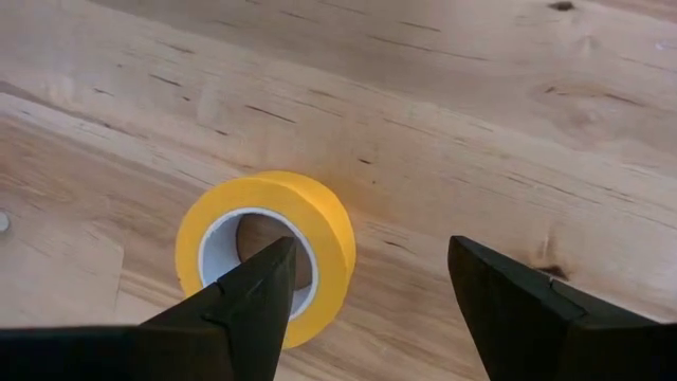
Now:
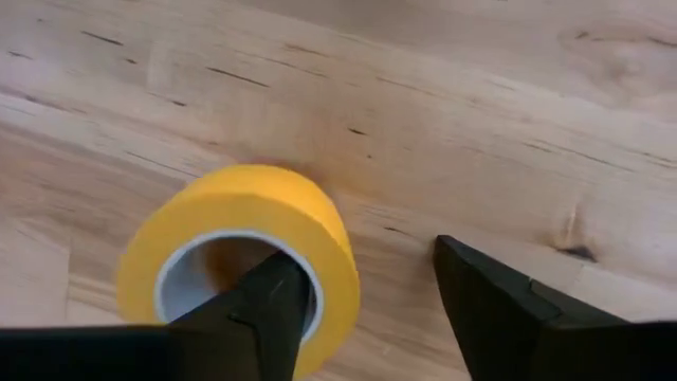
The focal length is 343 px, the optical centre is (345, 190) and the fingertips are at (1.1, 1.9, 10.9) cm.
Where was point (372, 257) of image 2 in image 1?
[374, 266]
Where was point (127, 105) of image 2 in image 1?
[180, 133]
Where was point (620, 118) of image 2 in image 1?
[584, 158]
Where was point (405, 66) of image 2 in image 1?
[405, 109]
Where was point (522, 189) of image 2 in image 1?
[502, 215]
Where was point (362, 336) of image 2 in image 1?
[363, 335]
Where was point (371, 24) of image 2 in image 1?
[379, 76]
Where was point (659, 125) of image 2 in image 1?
[617, 165]
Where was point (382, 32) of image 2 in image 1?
[387, 82]
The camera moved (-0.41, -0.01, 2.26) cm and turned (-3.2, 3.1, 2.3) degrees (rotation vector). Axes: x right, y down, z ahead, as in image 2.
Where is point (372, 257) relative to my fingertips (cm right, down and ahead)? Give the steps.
Match in image 1: (374, 266)
Lens distortion: small
Without the rotation = (374, 266) rotated by (3.2, -3.1, -2.3) degrees = (358, 245)
Shift in x = 358 − 372 = -14 px
Pixels from centre = 358 − 345 = 13 px
Depth = (focal length × move right − pixels from centre × move ahead) / shift = (343 × (-0.41) − 13 × 2.26) / (-14) = (-140.63 − 29.38) / (-14) = -170.01 / (-14) = 12.1 cm
Right of the camera = (x − centre x) × depth / focal length = (372 − 345) × 12.1 / 343 = 1.0 cm
Down from the camera = (y − centre y) × depth / focal length = (257 − 190) × 12.1 / 343 = 2.4 cm
Offset = (right, down, depth) − fingertips = (1.0, 2.4, 12.1) − (1.1, 1.9, 10.9) = (-0.1, 0.5, 1.2) cm
Between the fingers? maybe
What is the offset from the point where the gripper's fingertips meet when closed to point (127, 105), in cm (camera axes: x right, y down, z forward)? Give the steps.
Match in image 1: (180, 133)
Lens distortion: small
Without the rotation = (180, 133) rotated by (3.2, -3.1, -2.3) degrees = (152, 119)
Shift in x = 152 − 127 = 25 px
Pixels from centre = 152 − 345 = -193 px
Depth = (focal length × move right − pixels from centre × move ahead) / shift = (343 × (-0.41) − (-193) × 2.26) / 25 = (-140.63 − (-436.18)) / 25 = 295.55 / 25 = 11.8 cm
Right of the camera = (x − centre x) × depth / focal length = (127 − 345) × 11.8 / 343 = -7.5 cm
Down from the camera = (y − centre y) × depth / focal length = (105 − 190) × 11.8 / 343 = -2.9 cm
Offset = (right, down, depth) − fingertips = (-7.5, -2.9, 11.8) − (1.1, 1.9, 10.9) = (-8.6, -4.8, 0.9) cm
Between the fingers? no
